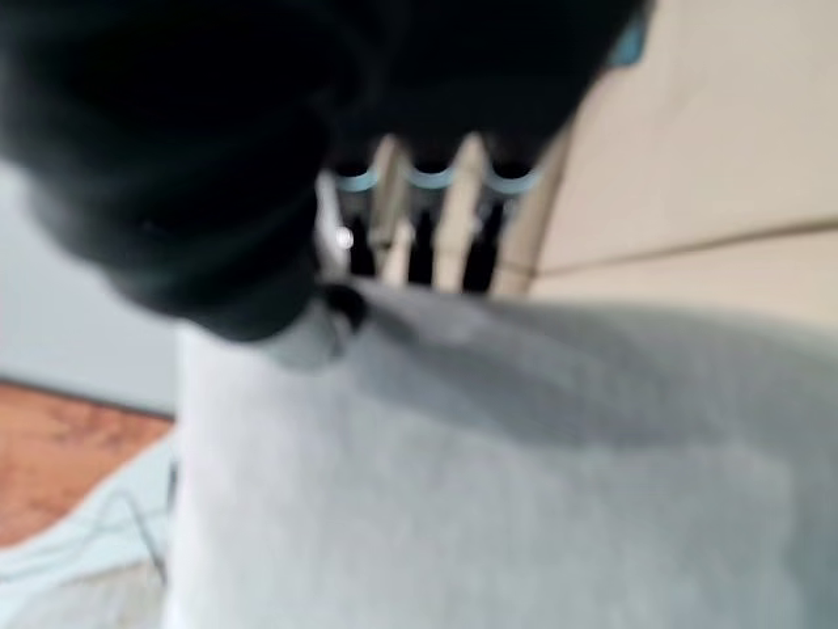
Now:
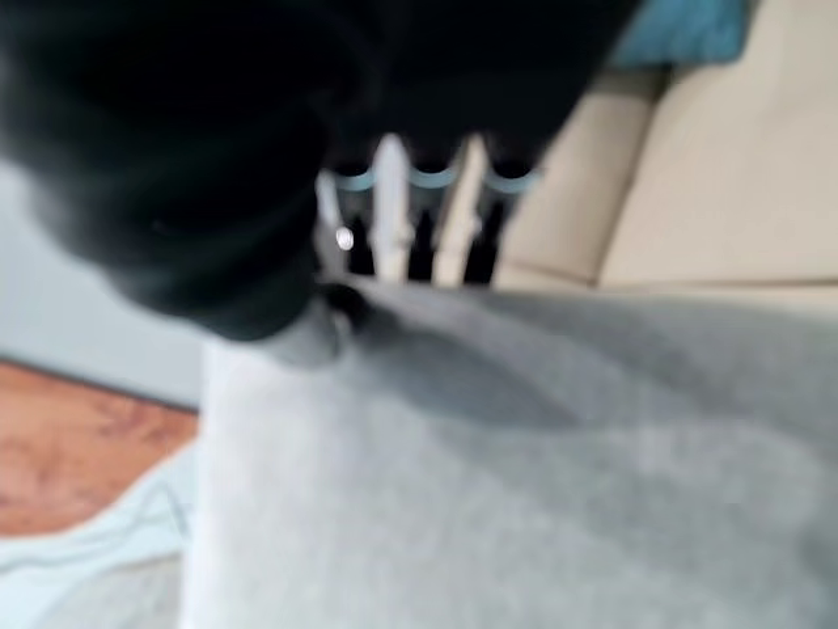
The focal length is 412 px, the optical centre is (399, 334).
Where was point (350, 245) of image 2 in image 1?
on the gripper
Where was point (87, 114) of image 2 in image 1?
on the gripper
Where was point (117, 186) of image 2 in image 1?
on the gripper
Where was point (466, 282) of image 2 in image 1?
on the gripper
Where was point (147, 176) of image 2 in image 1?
on the gripper
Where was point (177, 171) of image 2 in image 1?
on the gripper
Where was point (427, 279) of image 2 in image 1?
on the gripper
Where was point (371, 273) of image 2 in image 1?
on the gripper
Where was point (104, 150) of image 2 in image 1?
on the gripper
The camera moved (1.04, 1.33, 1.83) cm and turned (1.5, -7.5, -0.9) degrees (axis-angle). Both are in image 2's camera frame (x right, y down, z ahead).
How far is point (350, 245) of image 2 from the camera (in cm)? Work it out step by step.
In image 1: it moves with the camera, so can't triangulate
Depth by eye ≈ 13.4 cm
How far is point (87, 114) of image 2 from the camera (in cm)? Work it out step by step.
In image 1: it moves with the camera, so can't triangulate
Depth by eye ≈ 4.0 cm
